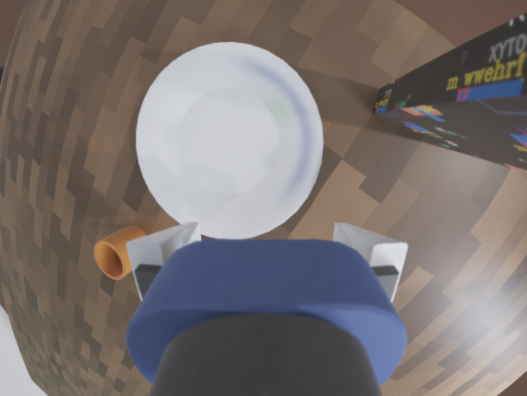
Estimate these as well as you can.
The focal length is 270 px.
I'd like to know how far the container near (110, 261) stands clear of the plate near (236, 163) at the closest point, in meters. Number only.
0.057
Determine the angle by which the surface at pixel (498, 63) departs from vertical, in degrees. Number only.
0
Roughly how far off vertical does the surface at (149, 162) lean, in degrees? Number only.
60
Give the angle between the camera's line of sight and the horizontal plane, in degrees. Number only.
70
